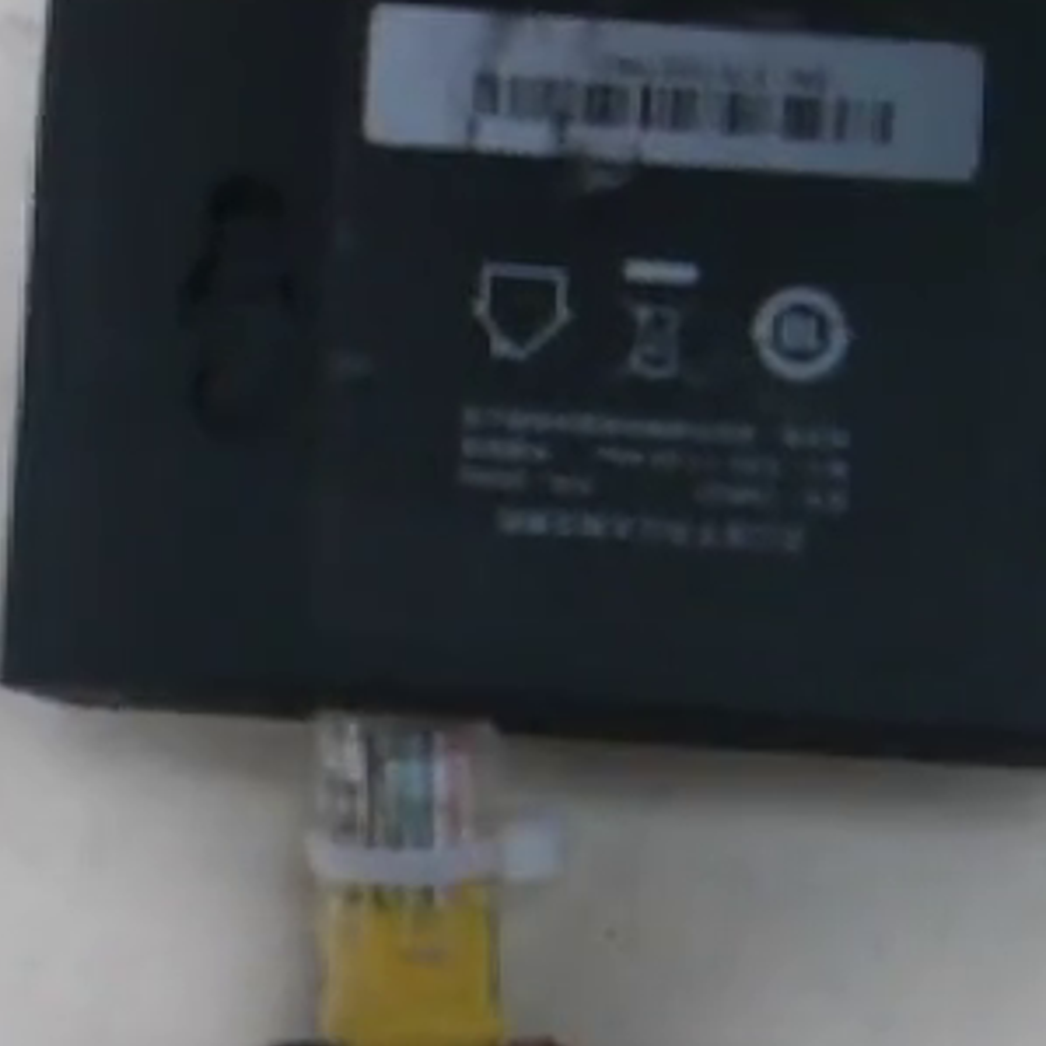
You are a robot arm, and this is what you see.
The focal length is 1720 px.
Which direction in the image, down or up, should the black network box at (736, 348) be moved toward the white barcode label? up
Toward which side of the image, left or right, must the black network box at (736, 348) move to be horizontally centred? left
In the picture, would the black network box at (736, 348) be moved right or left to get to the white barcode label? left
